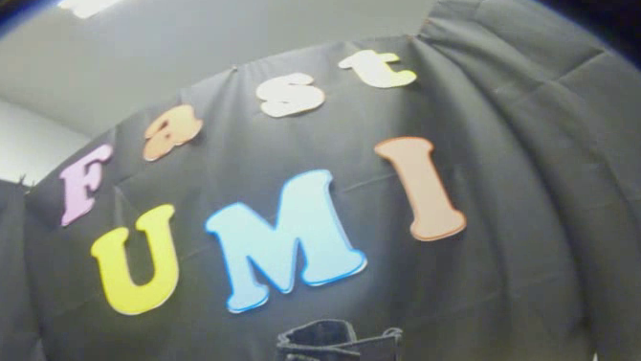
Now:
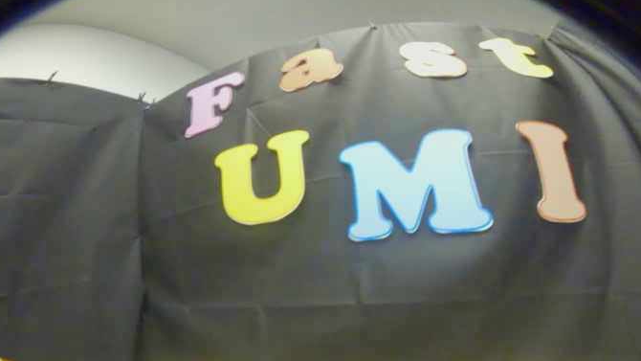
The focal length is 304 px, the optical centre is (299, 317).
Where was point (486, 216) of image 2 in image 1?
[358, 257]
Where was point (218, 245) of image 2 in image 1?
[112, 339]
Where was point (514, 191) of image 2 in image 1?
[384, 219]
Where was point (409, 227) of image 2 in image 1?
[285, 287]
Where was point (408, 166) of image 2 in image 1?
[271, 223]
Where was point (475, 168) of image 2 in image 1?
[339, 207]
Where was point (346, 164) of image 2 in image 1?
[213, 233]
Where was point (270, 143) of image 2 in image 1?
[138, 223]
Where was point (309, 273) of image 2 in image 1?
[199, 352]
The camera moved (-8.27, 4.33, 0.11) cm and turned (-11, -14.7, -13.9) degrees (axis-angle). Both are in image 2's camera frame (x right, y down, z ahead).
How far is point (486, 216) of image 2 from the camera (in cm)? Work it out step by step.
In image 1: (358, 257)
Lens distortion: too large to triangulate
Depth ≈ 54.7 cm
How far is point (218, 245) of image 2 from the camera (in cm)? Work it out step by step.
In image 1: (112, 339)
Lens distortion: too large to triangulate
Depth ≈ 87.5 cm
